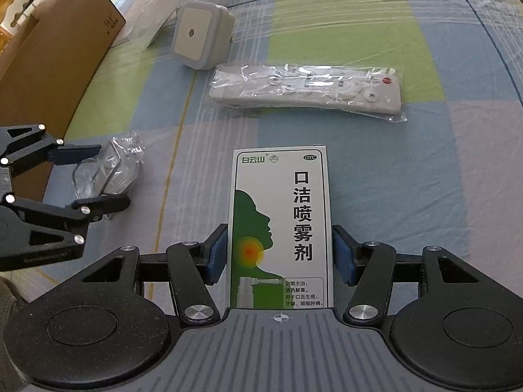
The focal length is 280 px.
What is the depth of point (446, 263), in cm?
7.7
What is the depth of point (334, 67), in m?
0.203
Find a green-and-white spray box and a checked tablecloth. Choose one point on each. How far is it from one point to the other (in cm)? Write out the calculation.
Green-and-white spray box: pixel (282, 223), depth: about 12.8 cm
Checked tablecloth: pixel (413, 167), depth: about 17.2 cm
Difference in the image plane: about 9.1 cm
Depth difference = 17.2 - 12.8 = 4.4 cm
Total distance = sqrt(difference in the image plane^2 + depth difference^2) = sqrt(9.1^2 + 4.4^2) = 10.1 cm
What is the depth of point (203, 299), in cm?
6.4
